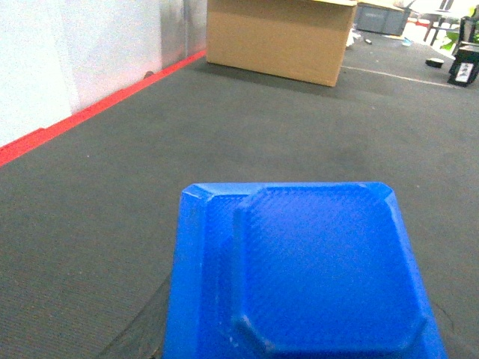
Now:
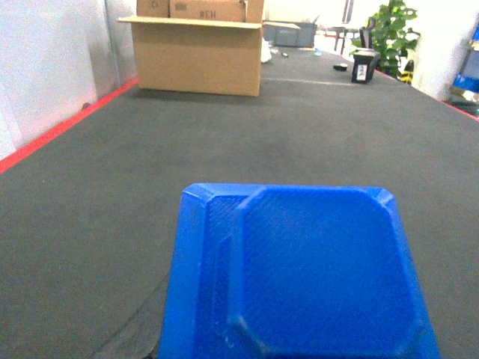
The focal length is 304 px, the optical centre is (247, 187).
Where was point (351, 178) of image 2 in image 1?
[448, 213]
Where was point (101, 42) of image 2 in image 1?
[174, 7]
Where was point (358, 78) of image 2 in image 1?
[458, 78]
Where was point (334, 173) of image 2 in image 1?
[425, 202]
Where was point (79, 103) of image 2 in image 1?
[142, 71]
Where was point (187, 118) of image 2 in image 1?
[252, 103]
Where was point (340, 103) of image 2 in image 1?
[433, 108]
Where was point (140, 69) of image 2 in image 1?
[210, 41]
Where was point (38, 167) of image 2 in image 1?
[86, 138]
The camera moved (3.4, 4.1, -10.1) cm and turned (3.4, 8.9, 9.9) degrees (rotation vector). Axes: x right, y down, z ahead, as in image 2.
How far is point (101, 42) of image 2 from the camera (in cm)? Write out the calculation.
Match in image 1: (174, 7)
Lens distortion: small
Corrected for the turn = (174, 7) rotated by (-3.4, -8.9, -9.9) degrees = (95, 40)
Parallax in x = 95 − 101 = -6 px, too small to triangulate
Depth by eye ≈ 103.1 cm
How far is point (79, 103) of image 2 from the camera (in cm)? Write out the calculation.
Match in image 1: (142, 71)
Lens distortion: small
Corrected for the turn = (142, 71) rotated by (-3.4, -8.9, -9.9) degrees = (70, 108)
Parallax in x = 70 − 79 = -9 px, too small to triangulate
Depth by eye ≈ 92.3 cm
